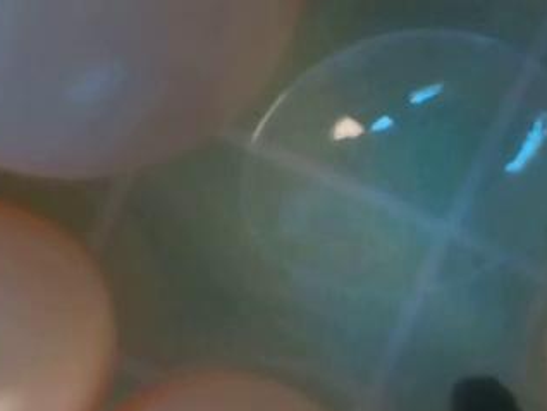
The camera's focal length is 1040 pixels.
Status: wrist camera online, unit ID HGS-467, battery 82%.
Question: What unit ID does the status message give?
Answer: The unit ID is HGS-467.

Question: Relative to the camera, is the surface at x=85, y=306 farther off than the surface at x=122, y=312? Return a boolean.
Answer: false

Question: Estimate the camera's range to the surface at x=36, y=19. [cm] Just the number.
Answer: 12.2

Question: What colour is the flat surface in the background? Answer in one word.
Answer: Green

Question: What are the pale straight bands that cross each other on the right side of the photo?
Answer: They are lines forming a grid pattern on the surface.

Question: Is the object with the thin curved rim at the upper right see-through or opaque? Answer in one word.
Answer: See-through

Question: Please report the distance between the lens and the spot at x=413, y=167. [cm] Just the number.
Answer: 16.0

